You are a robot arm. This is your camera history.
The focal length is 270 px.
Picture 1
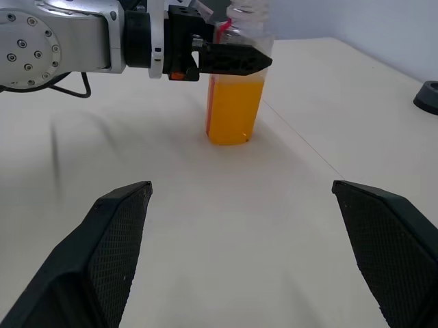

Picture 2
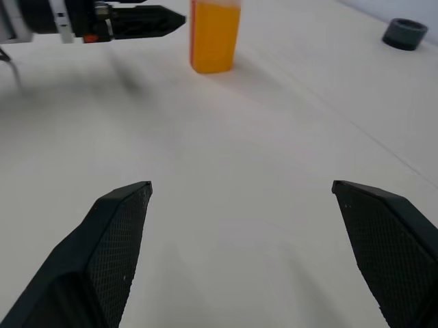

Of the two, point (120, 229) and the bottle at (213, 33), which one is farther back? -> the bottle at (213, 33)
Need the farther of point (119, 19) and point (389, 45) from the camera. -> point (389, 45)
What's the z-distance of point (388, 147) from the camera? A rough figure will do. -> approximately 297mm
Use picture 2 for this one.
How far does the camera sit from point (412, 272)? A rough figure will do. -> approximately 62mm
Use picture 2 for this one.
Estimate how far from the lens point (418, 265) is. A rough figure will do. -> approximately 61mm
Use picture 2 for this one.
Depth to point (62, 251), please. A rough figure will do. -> approximately 60mm
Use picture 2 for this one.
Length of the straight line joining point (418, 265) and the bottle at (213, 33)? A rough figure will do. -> approximately 333mm
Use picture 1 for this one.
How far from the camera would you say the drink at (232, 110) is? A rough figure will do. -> approximately 317mm
